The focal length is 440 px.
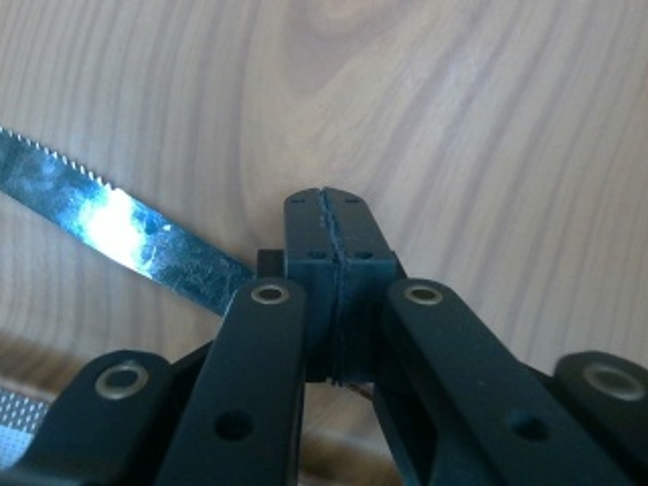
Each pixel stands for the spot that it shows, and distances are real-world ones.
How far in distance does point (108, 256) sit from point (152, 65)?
48 millimetres

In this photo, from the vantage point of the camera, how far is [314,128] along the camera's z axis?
11.1 cm

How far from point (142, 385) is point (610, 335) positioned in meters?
0.12

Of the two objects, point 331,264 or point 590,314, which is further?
point 590,314

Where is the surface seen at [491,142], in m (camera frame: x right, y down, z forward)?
(0.043, -0.026, 0.116)

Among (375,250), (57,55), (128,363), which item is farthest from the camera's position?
(57,55)

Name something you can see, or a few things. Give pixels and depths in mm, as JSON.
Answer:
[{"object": "knife", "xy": [77, 207], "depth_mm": 103}]

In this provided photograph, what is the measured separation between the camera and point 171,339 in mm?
106

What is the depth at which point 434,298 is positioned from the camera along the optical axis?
78 mm

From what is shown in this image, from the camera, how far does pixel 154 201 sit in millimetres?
106

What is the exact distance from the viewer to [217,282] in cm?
10.6

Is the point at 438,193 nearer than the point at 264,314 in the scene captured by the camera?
No

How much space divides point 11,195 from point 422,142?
10.3 centimetres

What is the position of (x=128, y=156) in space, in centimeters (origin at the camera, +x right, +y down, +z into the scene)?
(-4.8, -2.1, 10.5)

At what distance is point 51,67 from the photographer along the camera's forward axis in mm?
103

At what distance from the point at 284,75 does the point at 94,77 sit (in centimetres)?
4.7

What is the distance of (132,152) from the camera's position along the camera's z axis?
10.5cm

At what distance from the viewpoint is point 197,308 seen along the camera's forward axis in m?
0.11
